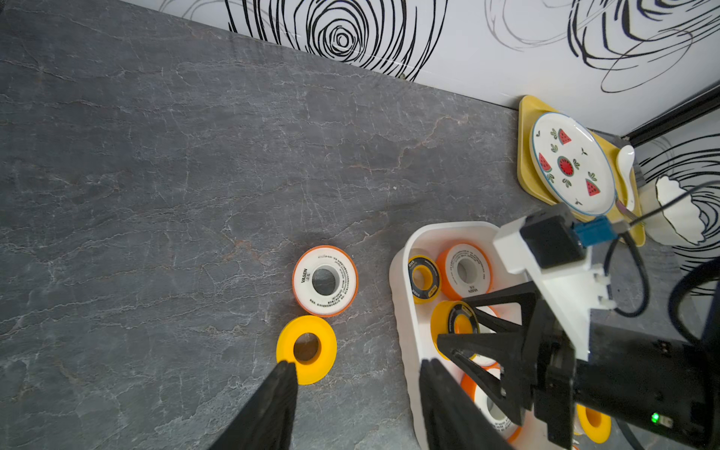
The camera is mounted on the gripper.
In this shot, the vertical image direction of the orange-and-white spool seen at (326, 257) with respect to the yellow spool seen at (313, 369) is up.
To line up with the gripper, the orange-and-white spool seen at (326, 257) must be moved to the right in this image.
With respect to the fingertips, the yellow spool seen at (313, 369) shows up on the left side of the frame.
